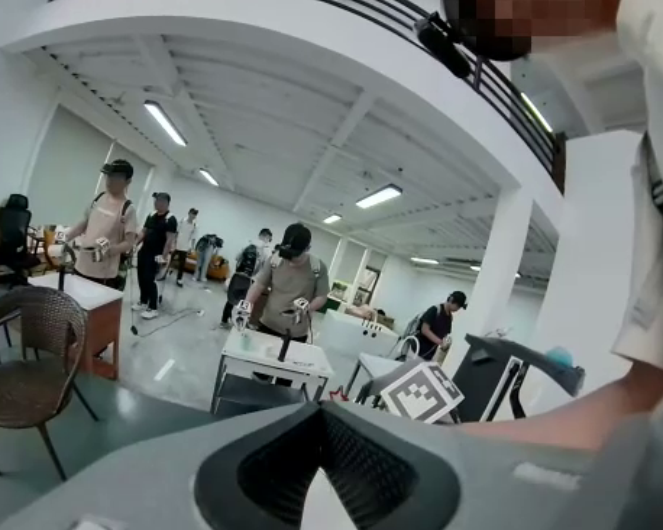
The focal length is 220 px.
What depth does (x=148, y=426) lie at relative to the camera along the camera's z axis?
763 mm

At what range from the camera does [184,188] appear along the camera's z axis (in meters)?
4.606

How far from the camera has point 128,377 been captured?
4.114ft

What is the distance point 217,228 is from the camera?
4899 millimetres

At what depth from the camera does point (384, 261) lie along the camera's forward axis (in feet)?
16.346

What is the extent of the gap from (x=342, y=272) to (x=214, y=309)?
2.893 m

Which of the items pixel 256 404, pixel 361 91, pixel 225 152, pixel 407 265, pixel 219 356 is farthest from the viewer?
pixel 407 265

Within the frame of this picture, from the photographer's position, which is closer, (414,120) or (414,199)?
(414,120)

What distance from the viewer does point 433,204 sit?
3210 millimetres

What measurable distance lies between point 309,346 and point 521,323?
4.405 m

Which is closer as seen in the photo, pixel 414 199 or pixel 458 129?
pixel 458 129

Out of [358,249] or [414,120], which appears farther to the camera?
[358,249]

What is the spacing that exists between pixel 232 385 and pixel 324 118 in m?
2.615

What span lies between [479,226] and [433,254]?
1.489 meters

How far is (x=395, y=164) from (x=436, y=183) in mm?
572

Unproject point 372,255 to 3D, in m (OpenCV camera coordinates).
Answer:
(0.936, -0.223, 4.945)

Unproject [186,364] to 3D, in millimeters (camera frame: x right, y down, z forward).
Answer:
(-1486, 979, 1811)

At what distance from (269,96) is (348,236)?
3.424 meters

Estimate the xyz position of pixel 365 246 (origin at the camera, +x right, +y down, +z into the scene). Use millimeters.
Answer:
(793, -431, 5102)

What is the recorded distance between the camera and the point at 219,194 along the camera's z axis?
4.849 m

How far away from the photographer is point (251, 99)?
2.058 metres

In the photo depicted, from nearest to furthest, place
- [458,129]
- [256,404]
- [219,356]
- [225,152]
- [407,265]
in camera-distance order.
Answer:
1. [256,404]
2. [458,129]
3. [219,356]
4. [225,152]
5. [407,265]

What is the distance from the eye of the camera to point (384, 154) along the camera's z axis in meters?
2.468
